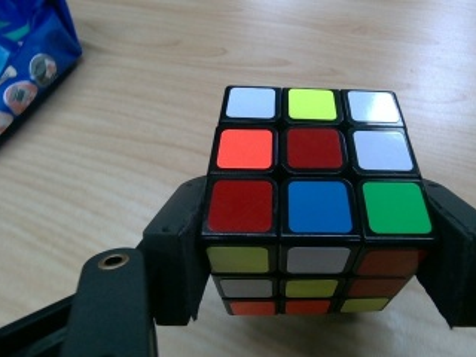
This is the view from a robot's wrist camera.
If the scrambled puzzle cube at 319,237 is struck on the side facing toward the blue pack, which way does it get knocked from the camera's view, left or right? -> right
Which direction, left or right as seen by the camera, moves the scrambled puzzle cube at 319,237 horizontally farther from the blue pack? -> right
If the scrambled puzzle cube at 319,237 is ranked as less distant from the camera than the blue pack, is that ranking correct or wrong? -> correct
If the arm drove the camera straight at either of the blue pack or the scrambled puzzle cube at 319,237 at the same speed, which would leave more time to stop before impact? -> the blue pack
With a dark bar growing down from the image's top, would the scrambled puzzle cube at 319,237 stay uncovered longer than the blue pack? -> yes
